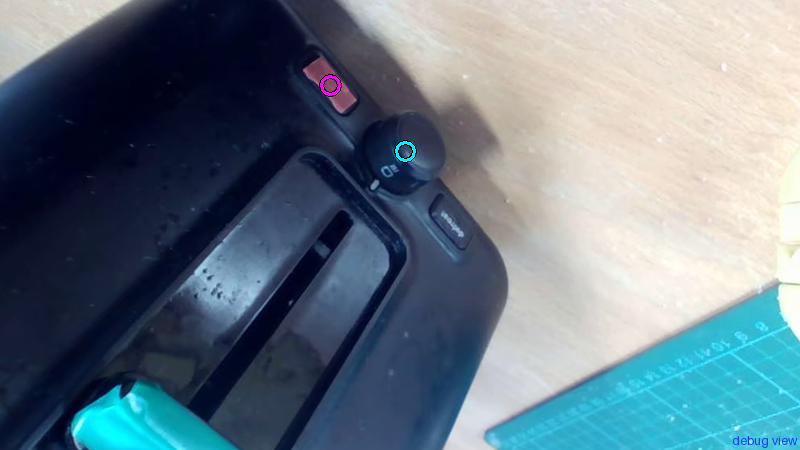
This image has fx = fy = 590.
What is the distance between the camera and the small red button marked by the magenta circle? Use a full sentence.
The photo places the small red button marked by the magenta circle at a depth of 27.9 cm.
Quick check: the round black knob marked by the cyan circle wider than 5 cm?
no
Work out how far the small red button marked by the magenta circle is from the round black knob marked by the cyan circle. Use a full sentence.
As the crow flies, the small red button marked by the magenta circle to the round black knob marked by the cyan circle is 4.7 cm.
